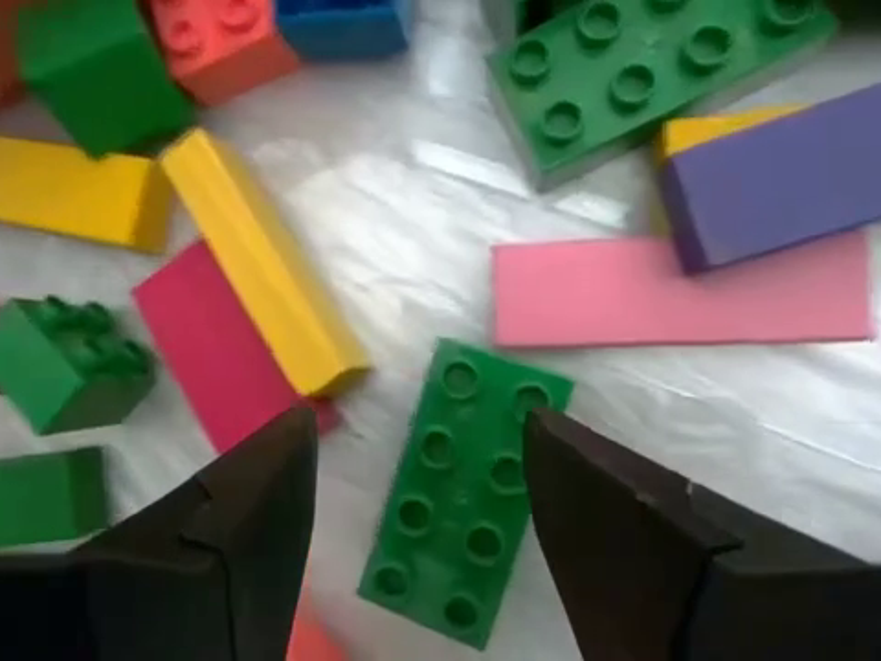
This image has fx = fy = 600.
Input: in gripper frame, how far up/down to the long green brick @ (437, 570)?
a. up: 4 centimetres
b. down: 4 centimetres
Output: b.
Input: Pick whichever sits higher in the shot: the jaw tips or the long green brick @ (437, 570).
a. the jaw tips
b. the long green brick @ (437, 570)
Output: a.
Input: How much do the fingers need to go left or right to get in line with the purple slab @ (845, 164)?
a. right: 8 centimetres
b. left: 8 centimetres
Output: a.
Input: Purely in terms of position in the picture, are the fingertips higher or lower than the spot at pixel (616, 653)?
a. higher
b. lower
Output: a.
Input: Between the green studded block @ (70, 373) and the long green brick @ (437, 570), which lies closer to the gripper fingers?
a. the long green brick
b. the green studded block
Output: a.
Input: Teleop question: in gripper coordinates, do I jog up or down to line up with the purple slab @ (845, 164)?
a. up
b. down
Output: a.
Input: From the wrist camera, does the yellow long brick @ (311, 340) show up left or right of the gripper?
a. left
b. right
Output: a.
